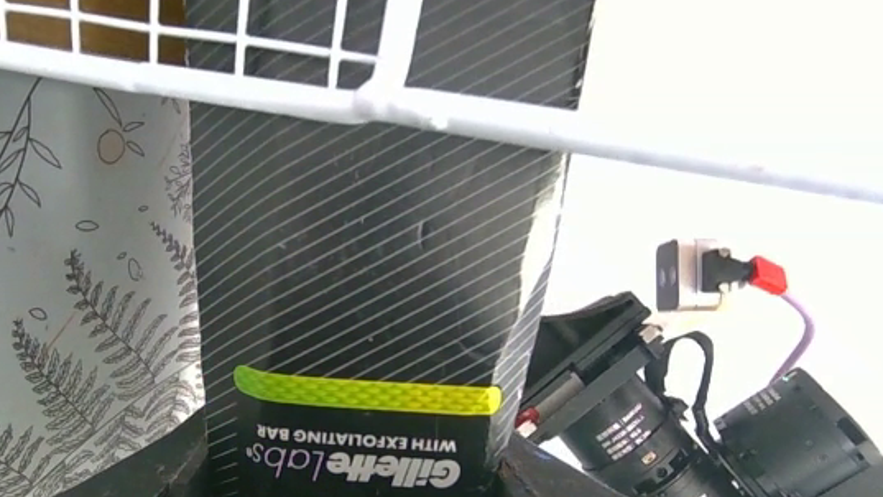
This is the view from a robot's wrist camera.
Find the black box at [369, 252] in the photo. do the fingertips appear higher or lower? lower
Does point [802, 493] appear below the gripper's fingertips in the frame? yes
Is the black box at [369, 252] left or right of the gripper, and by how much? right: 0.3 centimetres
